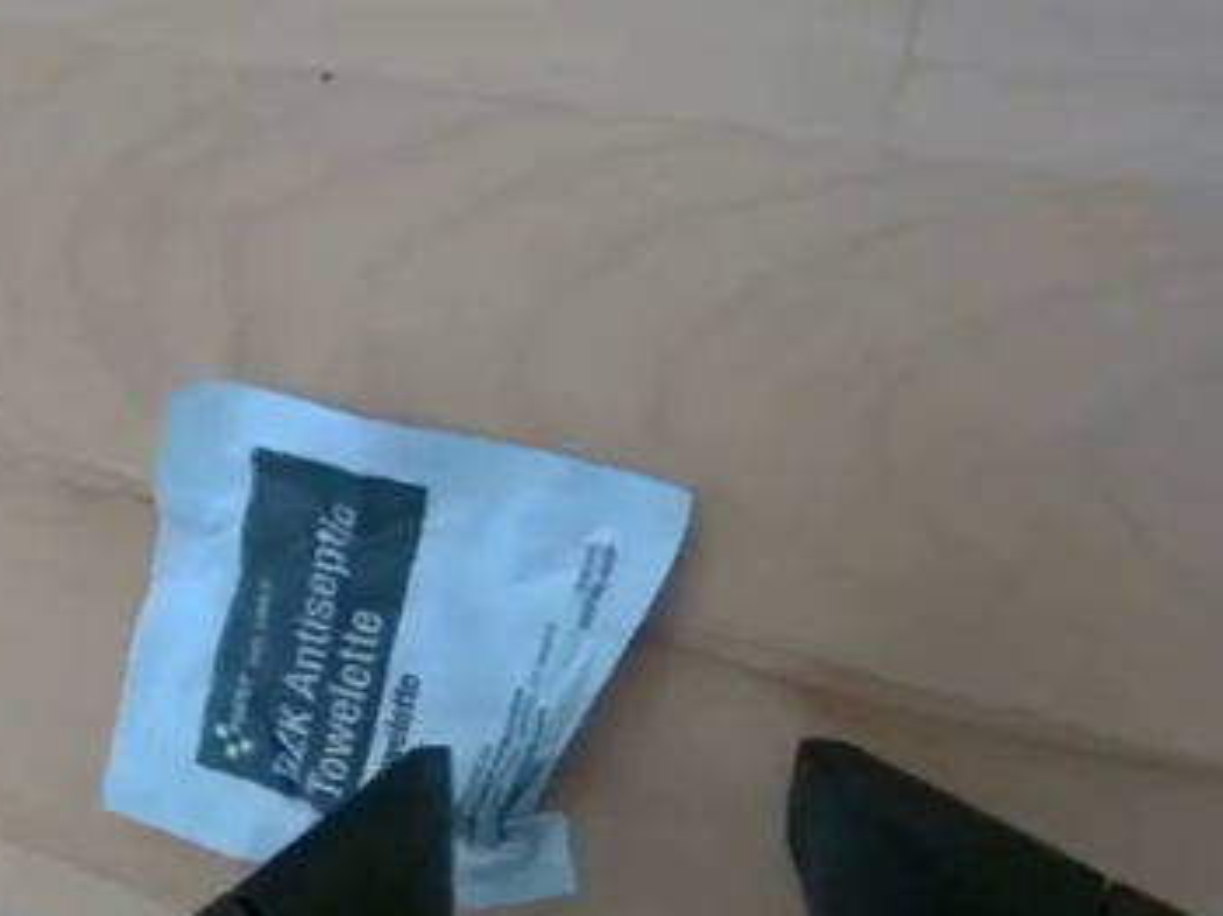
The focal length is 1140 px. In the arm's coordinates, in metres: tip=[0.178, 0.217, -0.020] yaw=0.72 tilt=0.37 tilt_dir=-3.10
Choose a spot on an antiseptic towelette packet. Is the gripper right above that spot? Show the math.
Antiseptic towelette packet: pixel (379, 631)
Spot straight below the gripper: (620, 781)
Error right in the picture ≈ -0.022 m
Error up in the picture ≈ 0.015 m
Picture right, in the arm's axes = (cos(yaw), sin(yaw)) = (cos(0.72), sin(0.72)) = (0.752, 0.659)
Picture up, in the arm's axes = (-sin(yaw), cos(yaw)) = (-0.659, 0.752)
Move = error right × picture right + error up × picture up = -0.022 × (0.752, 0.659) + 0.015 × (-0.659, 0.752) = (-0.026, -0.003) m
New position = tip + move = (0.178, 0.217) + (-0.026, -0.003) = (0.152, 0.214) m
Length of the move = √((-0.026)² + (-0.003)²) = 0.026 m
Lined up (within 0.02 m)? 0.026 ≥ 0.02, so no
